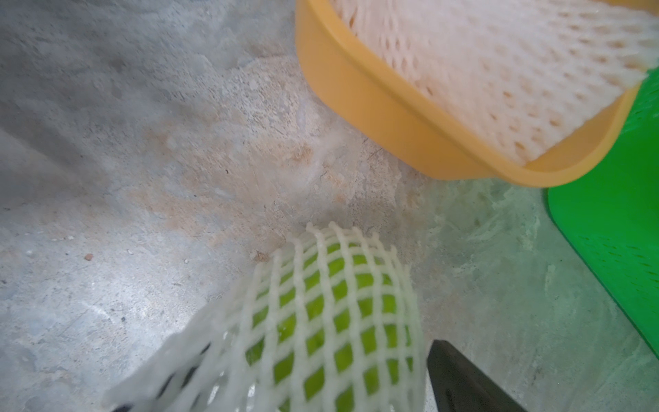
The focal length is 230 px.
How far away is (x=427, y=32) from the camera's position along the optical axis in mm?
113

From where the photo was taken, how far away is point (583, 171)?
0.102 metres

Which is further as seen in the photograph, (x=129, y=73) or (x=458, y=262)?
(x=458, y=262)

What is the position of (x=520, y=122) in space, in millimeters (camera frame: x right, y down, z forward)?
(90, -40, 103)

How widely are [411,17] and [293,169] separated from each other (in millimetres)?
94

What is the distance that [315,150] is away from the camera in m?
0.147

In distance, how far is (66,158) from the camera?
0.120 meters

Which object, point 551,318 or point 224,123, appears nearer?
point 224,123

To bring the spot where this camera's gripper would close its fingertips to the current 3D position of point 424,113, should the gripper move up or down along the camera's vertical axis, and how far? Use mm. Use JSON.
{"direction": "up", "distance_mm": 87}

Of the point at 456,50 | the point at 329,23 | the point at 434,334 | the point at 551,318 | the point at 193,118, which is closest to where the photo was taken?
the point at 329,23

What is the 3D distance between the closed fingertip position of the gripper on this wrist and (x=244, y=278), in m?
0.066

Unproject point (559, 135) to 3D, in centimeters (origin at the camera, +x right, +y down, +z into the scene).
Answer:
(10.8, -3.5, 10.4)

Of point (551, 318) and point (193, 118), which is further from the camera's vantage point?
point (551, 318)

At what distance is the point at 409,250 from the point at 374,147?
7.1 centimetres

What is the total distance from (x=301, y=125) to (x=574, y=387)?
0.303m

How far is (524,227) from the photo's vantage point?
0.598ft

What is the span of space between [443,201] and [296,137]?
113mm

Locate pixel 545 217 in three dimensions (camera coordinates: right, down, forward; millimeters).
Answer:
(182, -1, 185)

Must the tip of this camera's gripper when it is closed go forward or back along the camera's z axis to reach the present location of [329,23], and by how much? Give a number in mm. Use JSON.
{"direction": "back", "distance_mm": 17}

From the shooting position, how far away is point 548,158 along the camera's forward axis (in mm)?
105

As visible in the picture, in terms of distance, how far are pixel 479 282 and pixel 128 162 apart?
24.3 cm

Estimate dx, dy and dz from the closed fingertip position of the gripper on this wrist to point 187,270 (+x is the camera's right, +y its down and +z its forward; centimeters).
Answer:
(-7.7, -2.3, 3.9)

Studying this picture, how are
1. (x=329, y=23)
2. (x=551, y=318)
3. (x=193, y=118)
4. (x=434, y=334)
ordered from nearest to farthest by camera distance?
(x=329, y=23) → (x=193, y=118) → (x=434, y=334) → (x=551, y=318)

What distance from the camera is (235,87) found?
136 millimetres

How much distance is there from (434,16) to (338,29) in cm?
6.6

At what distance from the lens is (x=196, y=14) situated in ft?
0.428

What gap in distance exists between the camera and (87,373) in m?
0.125
